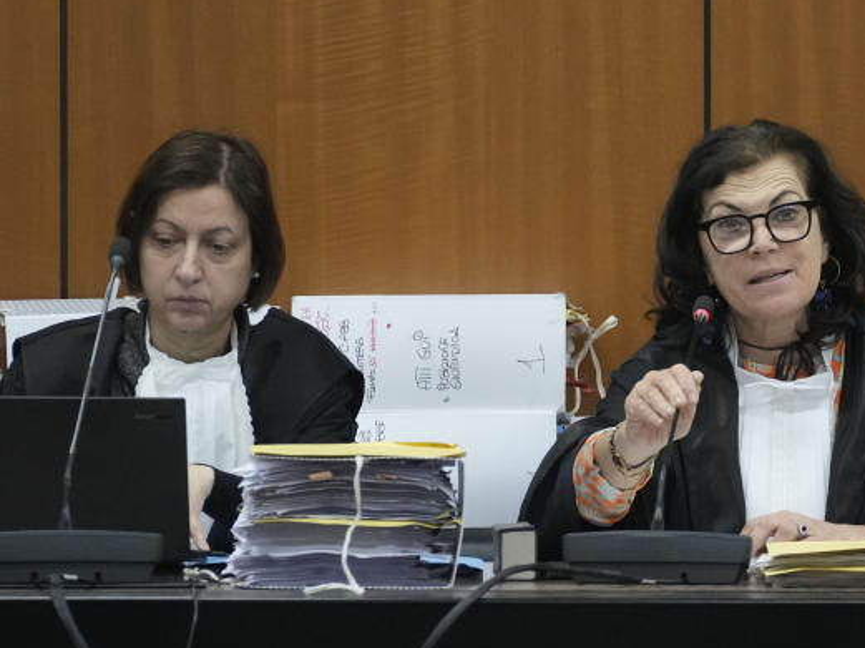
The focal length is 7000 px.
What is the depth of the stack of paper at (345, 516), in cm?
1000.0
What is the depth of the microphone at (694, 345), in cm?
1028.1
